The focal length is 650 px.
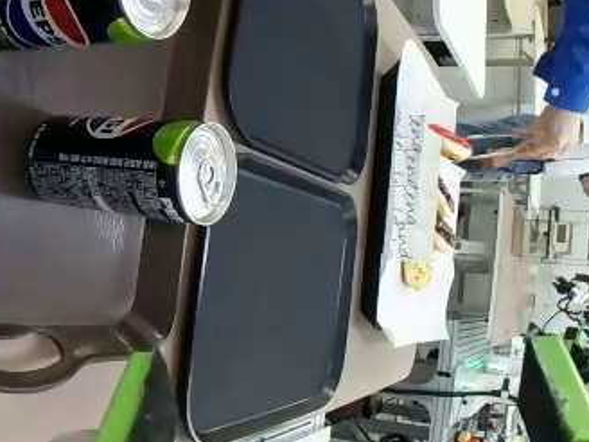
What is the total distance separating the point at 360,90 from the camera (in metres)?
0.811

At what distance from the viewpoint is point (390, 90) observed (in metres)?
0.898

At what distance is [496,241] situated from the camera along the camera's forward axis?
2758 mm

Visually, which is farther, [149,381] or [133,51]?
[133,51]

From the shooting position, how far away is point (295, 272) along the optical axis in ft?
2.281

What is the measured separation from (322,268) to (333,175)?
110 mm

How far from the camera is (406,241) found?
0.888 m

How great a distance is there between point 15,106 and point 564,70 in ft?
2.694

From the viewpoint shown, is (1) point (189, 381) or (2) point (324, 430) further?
(2) point (324, 430)

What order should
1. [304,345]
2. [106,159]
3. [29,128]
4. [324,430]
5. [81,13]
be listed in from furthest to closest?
[324,430]
[304,345]
[29,128]
[106,159]
[81,13]

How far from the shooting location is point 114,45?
1.359 feet

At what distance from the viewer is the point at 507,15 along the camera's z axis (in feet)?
14.820

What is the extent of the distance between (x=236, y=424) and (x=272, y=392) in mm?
70

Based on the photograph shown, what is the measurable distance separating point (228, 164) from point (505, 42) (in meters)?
4.737

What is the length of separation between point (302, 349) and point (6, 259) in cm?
42.6

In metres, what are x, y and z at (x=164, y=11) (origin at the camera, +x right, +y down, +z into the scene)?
(-0.059, -0.092, 0.277)

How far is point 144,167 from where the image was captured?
0.305m

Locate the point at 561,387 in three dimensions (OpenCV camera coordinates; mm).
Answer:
(49, 32, 111)

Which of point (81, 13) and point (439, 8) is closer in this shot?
point (81, 13)

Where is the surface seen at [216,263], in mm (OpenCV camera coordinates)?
(-67, 37, 558)

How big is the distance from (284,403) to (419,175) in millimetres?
393

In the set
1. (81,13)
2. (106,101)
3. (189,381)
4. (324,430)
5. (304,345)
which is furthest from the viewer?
(324,430)

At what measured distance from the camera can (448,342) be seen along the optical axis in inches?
112.51
